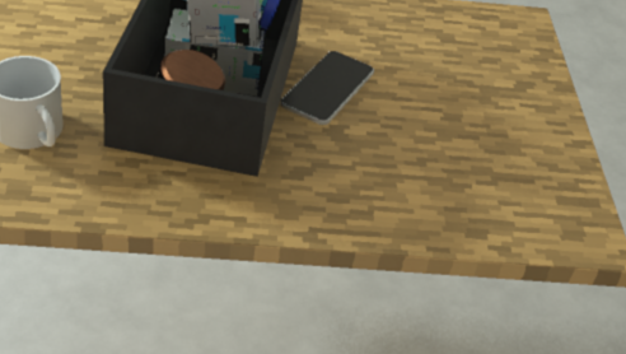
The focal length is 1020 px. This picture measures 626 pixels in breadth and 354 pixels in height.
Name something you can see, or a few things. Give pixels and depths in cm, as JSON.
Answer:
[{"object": "phone", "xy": [327, 88], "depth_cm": 141.8}, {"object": "box", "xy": [224, 10], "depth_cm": 129.7}, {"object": "mug", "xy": [24, 115], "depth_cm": 123.0}]

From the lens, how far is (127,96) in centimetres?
122.5

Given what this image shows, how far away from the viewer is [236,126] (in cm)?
123.1

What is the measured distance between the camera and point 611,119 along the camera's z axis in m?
2.500

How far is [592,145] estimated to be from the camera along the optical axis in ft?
4.625

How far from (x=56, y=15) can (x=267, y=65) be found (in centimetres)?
32.2

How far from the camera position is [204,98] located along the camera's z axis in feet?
3.969

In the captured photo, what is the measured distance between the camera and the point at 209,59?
1.308 metres

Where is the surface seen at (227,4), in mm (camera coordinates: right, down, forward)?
(-110, -220, 1292)

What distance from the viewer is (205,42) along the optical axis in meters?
1.322

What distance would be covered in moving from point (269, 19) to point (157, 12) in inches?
6.78

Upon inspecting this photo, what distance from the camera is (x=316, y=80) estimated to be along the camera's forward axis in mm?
1427

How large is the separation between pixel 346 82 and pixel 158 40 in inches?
10.90

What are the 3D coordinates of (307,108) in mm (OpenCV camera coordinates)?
(-8, -93, 1379)

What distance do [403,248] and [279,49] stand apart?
297 mm
